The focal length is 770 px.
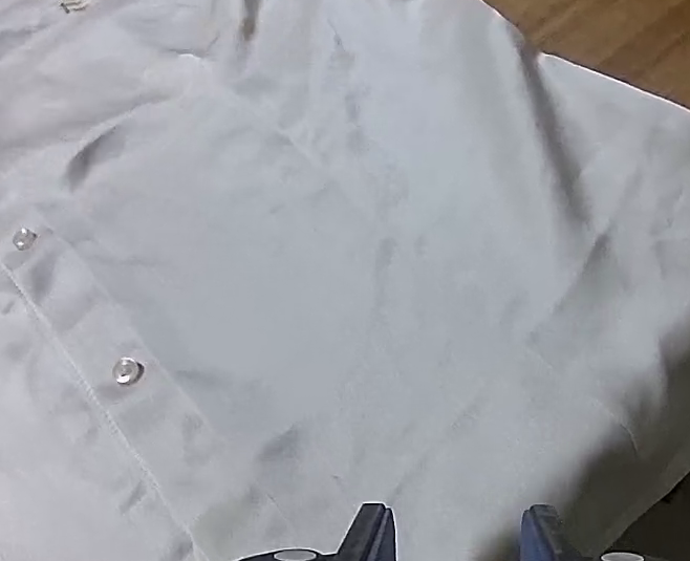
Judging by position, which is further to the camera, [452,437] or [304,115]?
[304,115]

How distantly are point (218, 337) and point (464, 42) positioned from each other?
0.186 metres

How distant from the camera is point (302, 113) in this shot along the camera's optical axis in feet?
1.204

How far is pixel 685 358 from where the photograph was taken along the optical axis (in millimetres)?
269

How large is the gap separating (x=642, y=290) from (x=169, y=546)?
0.653ft

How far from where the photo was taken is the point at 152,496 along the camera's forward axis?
0.891ft

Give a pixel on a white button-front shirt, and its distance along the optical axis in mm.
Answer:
(290, 155), 353 mm

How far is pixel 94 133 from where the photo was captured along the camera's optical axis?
0.378m

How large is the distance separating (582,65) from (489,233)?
4.55 inches

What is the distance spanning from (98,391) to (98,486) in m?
0.040

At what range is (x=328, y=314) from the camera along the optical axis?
0.989ft

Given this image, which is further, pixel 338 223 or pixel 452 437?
pixel 338 223

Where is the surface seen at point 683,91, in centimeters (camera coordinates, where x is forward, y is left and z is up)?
(34.2, -15.9, 9.3)

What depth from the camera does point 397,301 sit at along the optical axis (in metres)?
0.299

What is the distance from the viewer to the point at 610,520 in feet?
0.864

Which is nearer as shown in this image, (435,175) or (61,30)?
(435,175)

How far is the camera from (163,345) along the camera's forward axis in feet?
1.004

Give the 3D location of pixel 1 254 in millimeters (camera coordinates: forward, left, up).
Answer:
(349, 165, 14)
